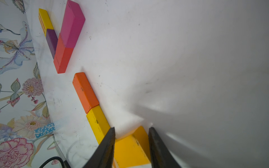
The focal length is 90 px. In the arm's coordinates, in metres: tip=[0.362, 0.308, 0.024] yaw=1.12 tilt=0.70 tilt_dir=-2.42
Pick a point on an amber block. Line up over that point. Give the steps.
Amber block: at (131, 149)
Where the gripper would land: (132, 134)
Offset right in the image ~ 0.000 m
Offset up in the image ~ -0.016 m
Image right, in the arm's axes = (cos(yaw), sin(yaw)) = (cos(1.12), sin(1.12)) = (0.436, 0.900)
Image up, in the arm's axes = (-sin(yaw), cos(yaw)) = (-0.900, 0.436)
Move = offset right * image right + offset up * image up = 0.000 * (0.436, 0.900) + (-0.016) * (-0.900, 0.436) = (0.014, -0.007) m
New position = tip + move = (0.362, 0.308) + (0.014, -0.007) = (0.376, 0.301) m
Distance to move = sqrt(0.014**2 + (-0.007)**2) = 0.016 m
Lined up already (within 0.02 m)? 0.016 < 0.02, so yes
